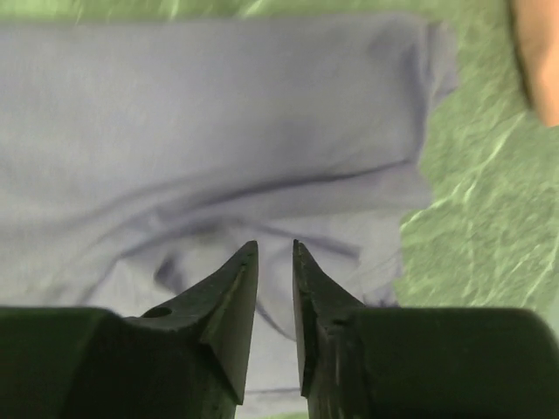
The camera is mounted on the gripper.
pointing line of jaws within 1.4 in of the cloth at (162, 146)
No.
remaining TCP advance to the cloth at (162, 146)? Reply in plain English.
The axial distance from the jaws to the cloth at (162, 146) is 5.4 cm.
